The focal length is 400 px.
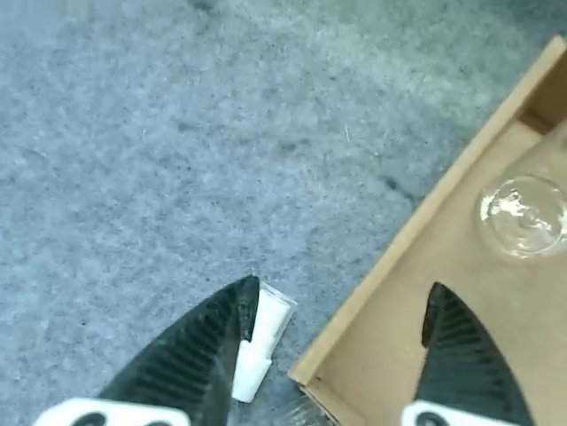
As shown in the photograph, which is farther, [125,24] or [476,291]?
[125,24]

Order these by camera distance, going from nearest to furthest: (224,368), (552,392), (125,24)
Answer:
(224,368) < (552,392) < (125,24)

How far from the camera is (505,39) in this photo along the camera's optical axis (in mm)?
188

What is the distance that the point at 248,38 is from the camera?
0.201 m

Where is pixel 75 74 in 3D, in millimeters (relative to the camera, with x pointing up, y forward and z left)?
(71, 206, 112)

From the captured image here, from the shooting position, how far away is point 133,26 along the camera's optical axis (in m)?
0.209

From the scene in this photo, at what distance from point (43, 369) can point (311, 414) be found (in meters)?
0.117

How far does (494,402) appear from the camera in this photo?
0.078m

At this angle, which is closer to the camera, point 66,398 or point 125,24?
point 66,398

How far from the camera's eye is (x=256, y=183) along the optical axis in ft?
0.603

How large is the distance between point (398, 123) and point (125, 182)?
0.131 meters

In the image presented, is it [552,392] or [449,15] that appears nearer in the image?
[552,392]

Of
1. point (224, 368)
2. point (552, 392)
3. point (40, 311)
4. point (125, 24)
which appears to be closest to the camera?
point (224, 368)

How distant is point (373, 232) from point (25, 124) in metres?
0.181

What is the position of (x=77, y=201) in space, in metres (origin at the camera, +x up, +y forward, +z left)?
(0.005, 0.190, 0.103)

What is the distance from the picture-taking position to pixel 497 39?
18.8 centimetres

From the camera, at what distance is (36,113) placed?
0.203 meters

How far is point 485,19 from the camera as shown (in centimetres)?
19.1

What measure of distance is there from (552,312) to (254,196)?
0.131 metres

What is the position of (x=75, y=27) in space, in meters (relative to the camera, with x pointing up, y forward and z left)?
(0.099, 0.212, 0.116)

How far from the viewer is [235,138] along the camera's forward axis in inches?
7.47

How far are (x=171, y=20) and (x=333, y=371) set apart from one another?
0.613ft

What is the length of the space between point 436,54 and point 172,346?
173 millimetres
